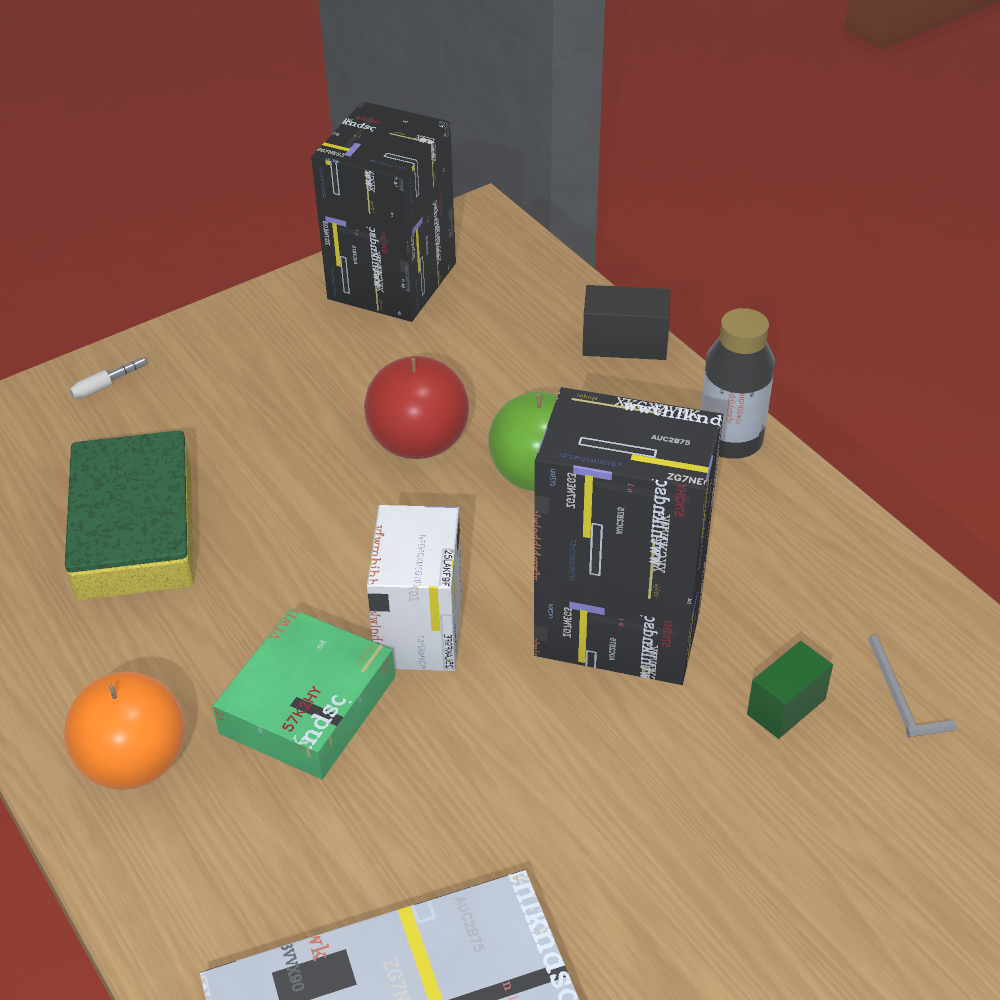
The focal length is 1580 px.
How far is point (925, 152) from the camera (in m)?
2.937
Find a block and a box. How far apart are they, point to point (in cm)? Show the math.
Block: at (789, 689), depth: about 87.8 cm
Box: at (622, 532), depth: about 84.6 cm
Offset across the image: about 13.0 cm
Depth offset = 87.8 - 84.6 = 3.2 cm
Straight-line distance = sqrt(offset across the image^2 + depth offset^2) = sqrt(13.0^2 + 3.2^2) = 13.4 cm
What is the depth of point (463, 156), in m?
2.377
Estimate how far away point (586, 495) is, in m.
0.833
